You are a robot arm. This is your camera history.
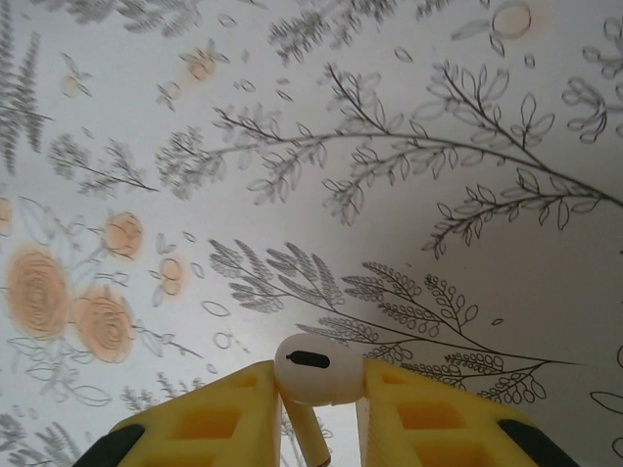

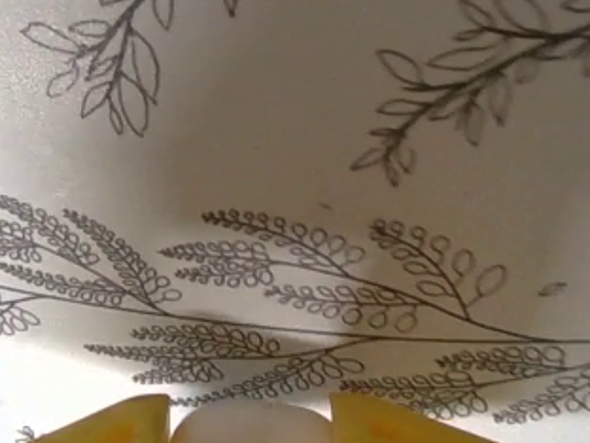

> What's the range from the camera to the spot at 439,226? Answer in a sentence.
The distance from the camera to the spot at 439,226 is 3.2 inches.
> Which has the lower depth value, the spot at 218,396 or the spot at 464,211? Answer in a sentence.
Of the spot at 218,396 and the spot at 464,211, the shallower in depth is the spot at 464,211.
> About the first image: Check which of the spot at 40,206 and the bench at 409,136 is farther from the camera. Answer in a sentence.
Comparing the bench at 409,136 and the spot at 40,206, the more distant object is the spot at 40,206.
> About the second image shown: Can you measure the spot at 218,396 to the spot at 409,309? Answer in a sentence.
The vector from the spot at 218,396 to the spot at 409,309 has a length of 1.2 inches.
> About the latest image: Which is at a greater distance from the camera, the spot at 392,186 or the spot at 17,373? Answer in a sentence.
Ranking the spot at 392,186 and the spot at 17,373 by depth, the farther comes out as the spot at 17,373.
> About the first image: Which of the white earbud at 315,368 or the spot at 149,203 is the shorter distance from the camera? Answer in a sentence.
Of the white earbud at 315,368 and the spot at 149,203, the one in front from the camera's view is the white earbud at 315,368.
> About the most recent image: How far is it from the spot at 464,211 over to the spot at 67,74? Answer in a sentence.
The vector from the spot at 464,211 to the spot at 67,74 has a length of 1.7 inches.
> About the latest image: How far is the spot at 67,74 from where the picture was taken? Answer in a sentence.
The spot at 67,74 appears at a camera distance of 2.8 inches.
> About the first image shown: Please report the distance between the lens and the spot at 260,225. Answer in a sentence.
From the lens, the spot at 260,225 is about 5.0 inches away.
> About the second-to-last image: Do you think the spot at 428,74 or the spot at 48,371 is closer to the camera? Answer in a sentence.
Comparing the spot at 428,74 with the spot at 48,371, the nearer to the camera is the spot at 428,74.
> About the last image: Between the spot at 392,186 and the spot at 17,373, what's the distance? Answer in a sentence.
In the real scene, the spot at 392,186 and the spot at 17,373 are separated by 2.4 inches, point to point.
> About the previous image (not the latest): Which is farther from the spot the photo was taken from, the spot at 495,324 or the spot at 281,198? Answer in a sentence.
Between the spot at 495,324 and the spot at 281,198, the one lying at greater depth is the spot at 281,198.
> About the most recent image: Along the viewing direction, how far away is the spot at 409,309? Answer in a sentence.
The distance from the camera to the spot at 409,309 is 3.5 inches.
